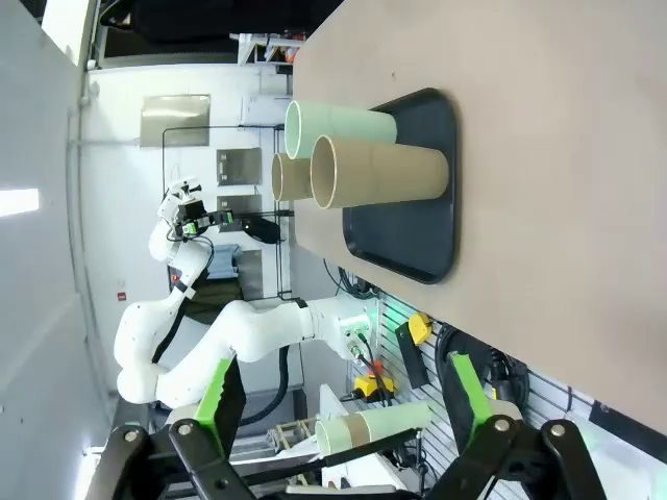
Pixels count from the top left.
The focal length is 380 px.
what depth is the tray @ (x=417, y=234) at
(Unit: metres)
0.54

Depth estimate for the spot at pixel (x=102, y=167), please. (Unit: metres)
3.65

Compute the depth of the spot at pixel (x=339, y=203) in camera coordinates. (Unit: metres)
0.42

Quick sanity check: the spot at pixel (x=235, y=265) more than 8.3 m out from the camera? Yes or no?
no

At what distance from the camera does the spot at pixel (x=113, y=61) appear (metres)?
3.38

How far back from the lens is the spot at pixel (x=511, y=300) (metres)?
0.38

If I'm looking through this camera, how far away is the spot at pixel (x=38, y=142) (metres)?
2.49

